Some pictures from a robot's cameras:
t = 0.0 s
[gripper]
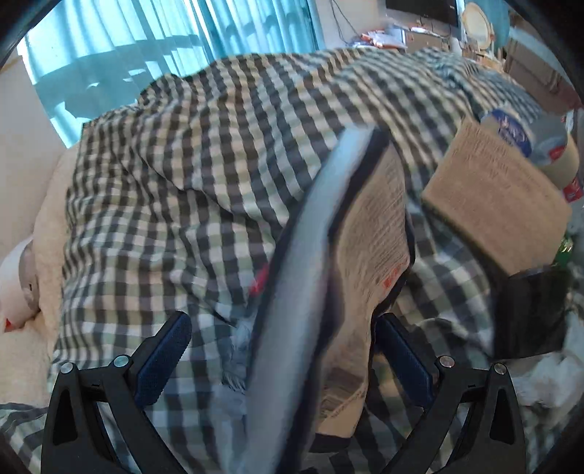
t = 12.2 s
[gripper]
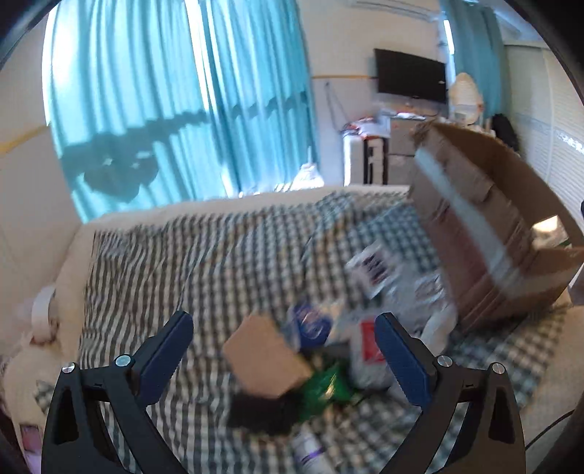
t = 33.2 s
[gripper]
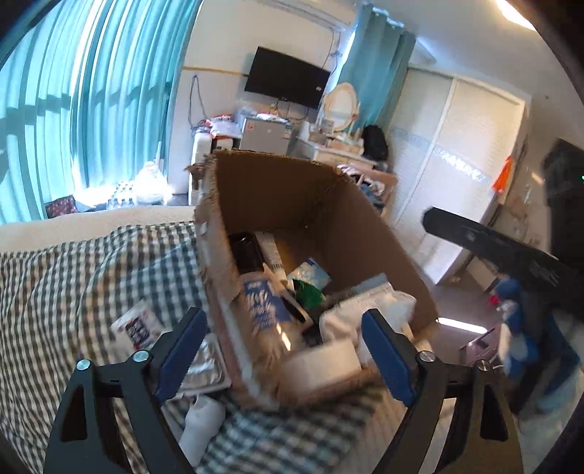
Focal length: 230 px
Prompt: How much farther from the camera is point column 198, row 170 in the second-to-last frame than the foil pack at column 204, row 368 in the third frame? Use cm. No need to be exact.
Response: 136 centimeters

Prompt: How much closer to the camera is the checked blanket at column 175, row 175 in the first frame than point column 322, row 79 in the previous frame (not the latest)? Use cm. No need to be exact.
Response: 131 centimeters

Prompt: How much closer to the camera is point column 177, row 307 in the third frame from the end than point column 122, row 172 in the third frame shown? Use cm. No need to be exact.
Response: 146 centimeters

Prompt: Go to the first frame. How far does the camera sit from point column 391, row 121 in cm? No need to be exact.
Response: 14 centimeters

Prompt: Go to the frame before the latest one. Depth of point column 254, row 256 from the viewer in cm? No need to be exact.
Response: 35 centimeters

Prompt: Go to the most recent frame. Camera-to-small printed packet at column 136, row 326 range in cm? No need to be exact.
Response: 24 centimeters

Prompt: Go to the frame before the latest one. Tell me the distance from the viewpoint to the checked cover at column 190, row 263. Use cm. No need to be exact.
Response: 37 centimeters

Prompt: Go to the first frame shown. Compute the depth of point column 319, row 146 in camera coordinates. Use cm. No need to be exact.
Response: 14 centimeters

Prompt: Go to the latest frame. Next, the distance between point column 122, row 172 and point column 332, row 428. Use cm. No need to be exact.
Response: 227 centimeters

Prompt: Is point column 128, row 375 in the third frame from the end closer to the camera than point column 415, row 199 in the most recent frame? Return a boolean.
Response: True

